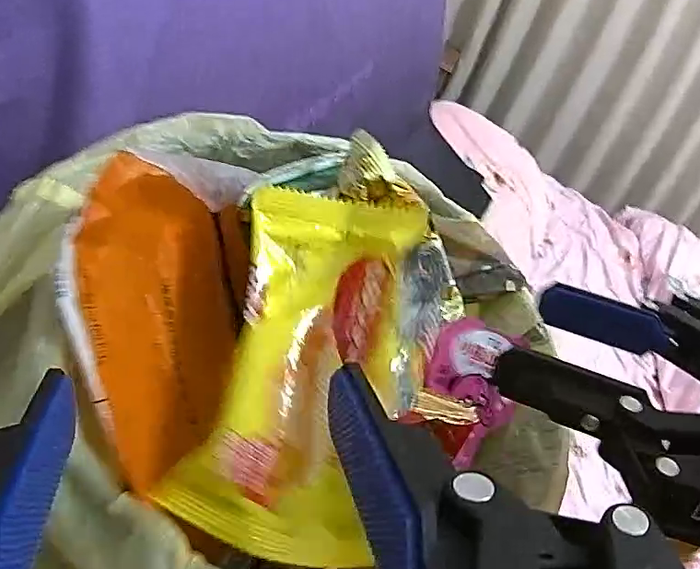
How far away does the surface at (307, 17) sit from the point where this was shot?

41.8 centimeters.

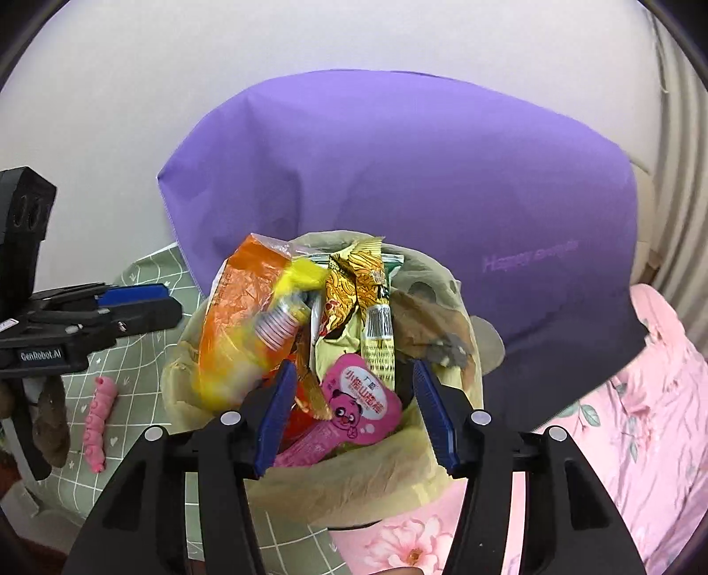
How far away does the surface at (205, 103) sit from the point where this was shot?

26.5 centimeters.

